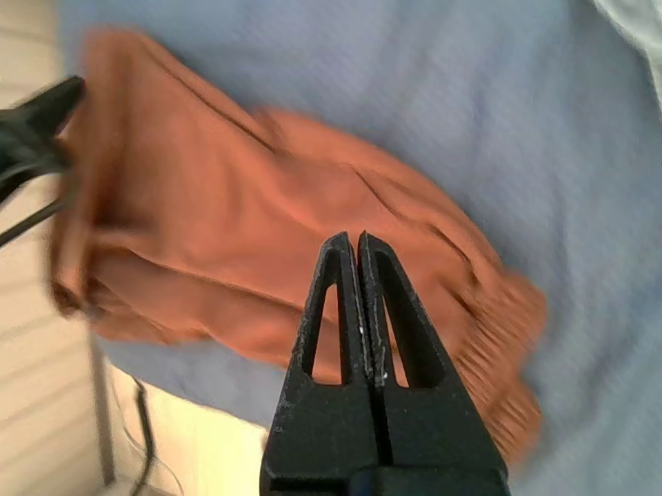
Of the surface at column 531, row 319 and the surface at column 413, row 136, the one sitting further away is the surface at column 413, row 136.
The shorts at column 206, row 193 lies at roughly three hundred seventy-one millimetres from the camera.
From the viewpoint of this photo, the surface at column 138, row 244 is three hundred eighty-seven millimetres away.
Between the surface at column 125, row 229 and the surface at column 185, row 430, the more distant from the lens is the surface at column 185, row 430.
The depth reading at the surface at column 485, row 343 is two hundred ninety-three millimetres.
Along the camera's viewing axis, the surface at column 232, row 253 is three hundred seventy-one millimetres out.
